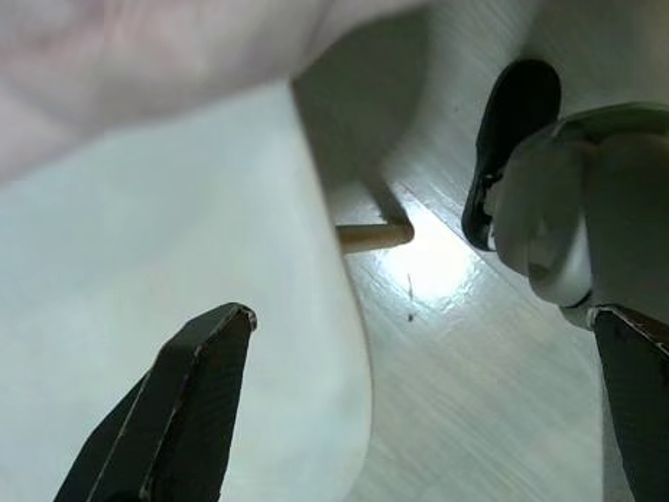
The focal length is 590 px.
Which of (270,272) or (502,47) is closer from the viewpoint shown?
(270,272)

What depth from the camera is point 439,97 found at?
0.61 m

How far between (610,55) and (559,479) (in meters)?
0.48

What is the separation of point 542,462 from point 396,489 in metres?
0.18

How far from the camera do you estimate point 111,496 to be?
69mm

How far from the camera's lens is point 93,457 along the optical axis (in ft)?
0.25

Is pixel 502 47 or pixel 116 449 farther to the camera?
pixel 502 47

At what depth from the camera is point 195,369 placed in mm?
87

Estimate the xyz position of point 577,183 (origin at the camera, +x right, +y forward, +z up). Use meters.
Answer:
(0.103, 0.241, 0.029)

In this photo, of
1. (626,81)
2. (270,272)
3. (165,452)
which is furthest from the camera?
(626,81)

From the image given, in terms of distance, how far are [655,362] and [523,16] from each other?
56.1 cm

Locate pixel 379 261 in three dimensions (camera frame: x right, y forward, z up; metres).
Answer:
(0.051, 0.663, -0.011)

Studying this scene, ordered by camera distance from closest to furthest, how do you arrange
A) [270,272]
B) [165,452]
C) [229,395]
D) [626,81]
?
[165,452]
[229,395]
[270,272]
[626,81]

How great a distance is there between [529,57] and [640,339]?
549 mm

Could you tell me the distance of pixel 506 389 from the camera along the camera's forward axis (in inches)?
26.35

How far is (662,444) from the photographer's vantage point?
83 millimetres

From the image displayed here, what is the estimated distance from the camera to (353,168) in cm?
64.3

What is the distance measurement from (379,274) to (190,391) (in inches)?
23.14

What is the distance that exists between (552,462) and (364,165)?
0.41m

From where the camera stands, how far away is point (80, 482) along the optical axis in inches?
2.88

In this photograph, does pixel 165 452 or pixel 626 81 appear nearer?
pixel 165 452

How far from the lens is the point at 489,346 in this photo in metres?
0.66

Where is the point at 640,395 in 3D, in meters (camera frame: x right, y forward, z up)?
(0.050, 0.091, -0.023)
